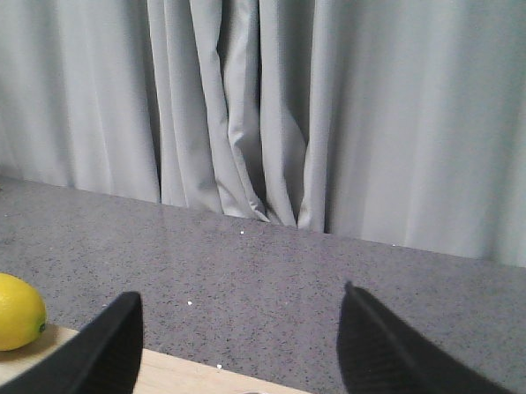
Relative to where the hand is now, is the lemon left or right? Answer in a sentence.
The side of the gripper that the lemon is on is the left.
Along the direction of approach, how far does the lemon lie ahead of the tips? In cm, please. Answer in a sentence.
In the gripper's forward direction, the gap from the tips to the lemon measures 20.9 centimeters.
